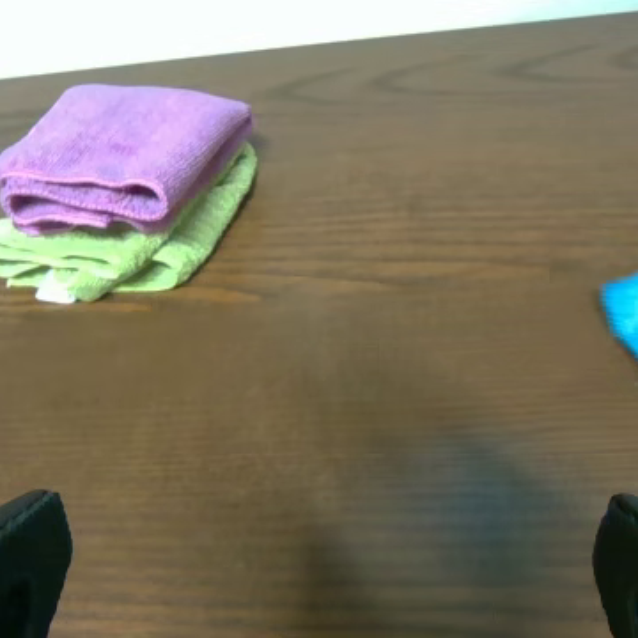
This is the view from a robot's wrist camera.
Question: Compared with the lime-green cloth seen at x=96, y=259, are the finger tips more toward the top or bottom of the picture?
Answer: bottom

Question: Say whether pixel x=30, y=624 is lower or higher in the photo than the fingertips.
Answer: lower

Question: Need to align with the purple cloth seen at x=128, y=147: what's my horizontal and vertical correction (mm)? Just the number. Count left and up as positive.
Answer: [107, 19]

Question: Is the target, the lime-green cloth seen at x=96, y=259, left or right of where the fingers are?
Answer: left

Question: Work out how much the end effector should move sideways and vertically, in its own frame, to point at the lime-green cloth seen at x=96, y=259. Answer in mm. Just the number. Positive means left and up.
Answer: [123, -35]

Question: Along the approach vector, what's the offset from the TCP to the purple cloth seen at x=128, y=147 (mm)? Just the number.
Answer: 249

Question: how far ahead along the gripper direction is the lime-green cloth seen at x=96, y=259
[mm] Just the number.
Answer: 221

